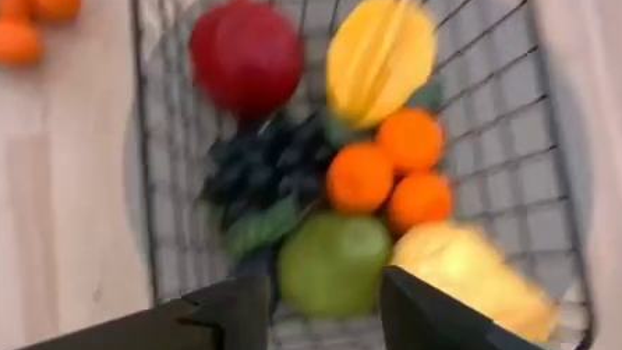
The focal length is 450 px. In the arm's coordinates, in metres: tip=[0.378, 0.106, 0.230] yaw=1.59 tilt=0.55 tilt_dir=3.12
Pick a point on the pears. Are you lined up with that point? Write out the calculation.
Pears: pixel (334, 265)
Going straight down, the gripper lands at: (289, 299)
Gap right in the picture ~ 0.027 m
Gap up in the picture ~ 0.020 m
Picture right, in the arm's axes = (cos(yaw), sin(yaw)) = (cos(1.59), sin(1.59)) = (-0.019, 1.000)
Picture up, in the arm's axes = (-sin(yaw), cos(yaw)) = (-1.000, -0.019)
Move = gap right * picture right + gap up * picture up = 0.027 * (-0.019, 1.000) + 0.020 * (-1.000, -0.019) = (-0.021, 0.027) m
New position = tip + move = (0.378, 0.106) + (-0.021, 0.027) = (0.357, 0.133) m
Length of the move = sqrt((-0.021)**2 + 0.027**2) = 0.034 m
Lined up (within 0.02 m)? 0.034 >= 0.02, so no
